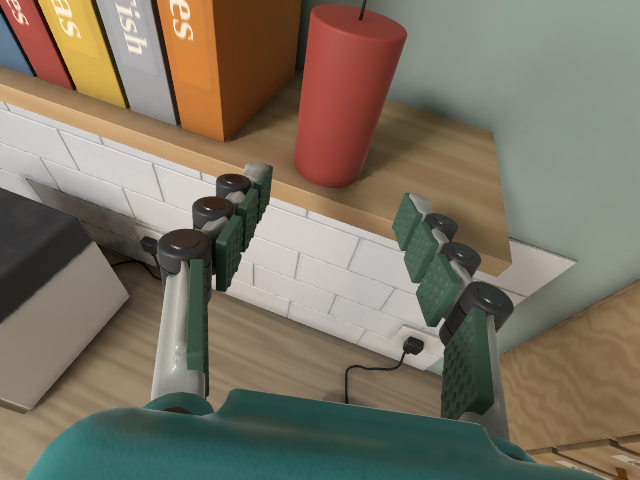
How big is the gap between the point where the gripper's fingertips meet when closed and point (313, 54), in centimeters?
9.4

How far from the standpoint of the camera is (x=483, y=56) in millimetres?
293

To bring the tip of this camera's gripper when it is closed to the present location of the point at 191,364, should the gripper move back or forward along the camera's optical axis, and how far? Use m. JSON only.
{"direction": "back", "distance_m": 0.086}

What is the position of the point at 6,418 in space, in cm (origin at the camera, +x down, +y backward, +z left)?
(35.3, -59.3, 62.0)

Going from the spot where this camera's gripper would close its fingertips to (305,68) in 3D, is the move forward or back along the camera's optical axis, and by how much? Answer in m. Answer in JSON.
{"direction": "forward", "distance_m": 0.034}

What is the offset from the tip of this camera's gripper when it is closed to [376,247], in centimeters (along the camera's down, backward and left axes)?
(2.7, -37.0, -9.0)

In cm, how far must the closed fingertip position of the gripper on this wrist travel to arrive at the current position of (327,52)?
8.8

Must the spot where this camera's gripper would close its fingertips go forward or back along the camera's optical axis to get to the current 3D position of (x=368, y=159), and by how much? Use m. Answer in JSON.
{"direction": "forward", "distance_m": 0.111}

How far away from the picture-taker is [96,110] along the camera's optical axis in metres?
0.24

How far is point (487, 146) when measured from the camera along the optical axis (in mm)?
312

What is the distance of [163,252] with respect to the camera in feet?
0.28

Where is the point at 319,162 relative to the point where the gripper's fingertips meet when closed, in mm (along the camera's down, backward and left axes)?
(-41, -62, 8)

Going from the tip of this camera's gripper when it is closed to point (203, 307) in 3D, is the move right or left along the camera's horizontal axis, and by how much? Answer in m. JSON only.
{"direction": "left", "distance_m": 0.036}

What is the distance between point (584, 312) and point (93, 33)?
68.7 centimetres

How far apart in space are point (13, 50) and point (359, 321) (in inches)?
26.73

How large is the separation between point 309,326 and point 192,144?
0.67 metres

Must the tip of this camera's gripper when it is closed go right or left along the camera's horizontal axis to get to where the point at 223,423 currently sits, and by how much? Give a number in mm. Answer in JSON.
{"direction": "left", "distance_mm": 21}

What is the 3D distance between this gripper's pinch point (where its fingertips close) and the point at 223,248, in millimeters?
68

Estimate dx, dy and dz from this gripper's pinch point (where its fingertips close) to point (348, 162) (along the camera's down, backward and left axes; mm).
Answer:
(-41, -62, -12)

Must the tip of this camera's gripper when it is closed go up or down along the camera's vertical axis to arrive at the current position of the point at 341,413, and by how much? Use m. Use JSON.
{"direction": "down", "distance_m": 0.042}
